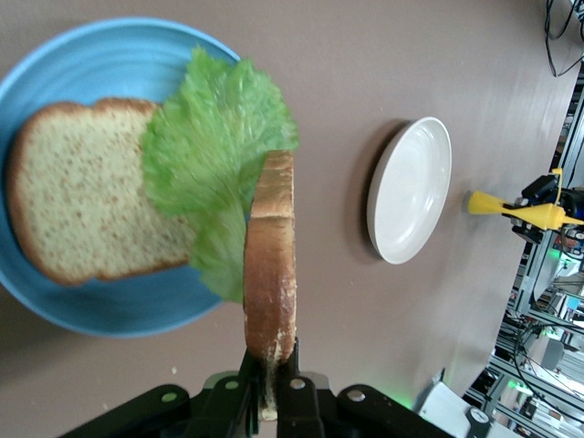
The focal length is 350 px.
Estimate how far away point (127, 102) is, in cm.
20.0
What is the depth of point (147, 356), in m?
0.276
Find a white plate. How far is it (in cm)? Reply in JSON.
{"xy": [411, 182], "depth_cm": 49.4}
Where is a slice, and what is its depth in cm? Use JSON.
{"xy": [86, 223], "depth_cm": 19.6}
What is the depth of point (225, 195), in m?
0.216
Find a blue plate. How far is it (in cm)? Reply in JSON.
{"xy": [120, 57], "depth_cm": 19.8}
